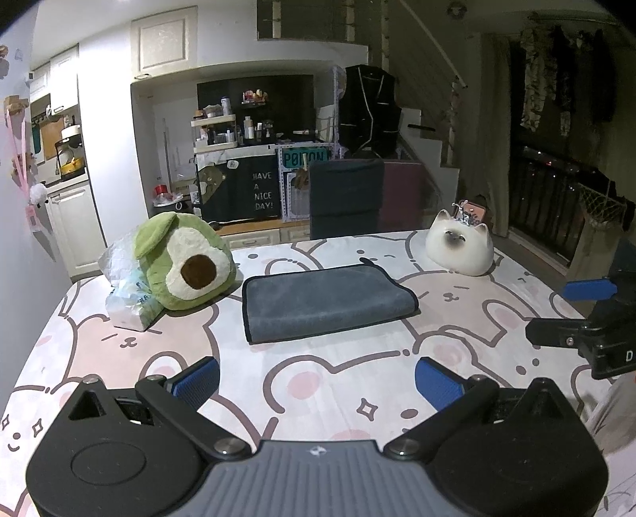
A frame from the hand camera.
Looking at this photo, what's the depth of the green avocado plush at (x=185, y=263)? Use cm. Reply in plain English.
The green avocado plush at (x=185, y=263) appears at a camera distance of 50.6 cm.
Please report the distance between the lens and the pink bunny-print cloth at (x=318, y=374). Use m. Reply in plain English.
The pink bunny-print cloth at (x=318, y=374) is at a depth of 0.413 m.
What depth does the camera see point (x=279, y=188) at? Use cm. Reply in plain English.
The depth of point (x=279, y=188) is 218.0 cm.
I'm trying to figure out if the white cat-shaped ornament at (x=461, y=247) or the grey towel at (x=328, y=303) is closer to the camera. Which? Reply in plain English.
Between the white cat-shaped ornament at (x=461, y=247) and the grey towel at (x=328, y=303), the one closer to the camera is the grey towel.
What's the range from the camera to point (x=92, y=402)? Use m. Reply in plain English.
The camera is separated from point (x=92, y=402) by 0.074 m.
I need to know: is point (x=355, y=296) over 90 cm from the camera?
No.
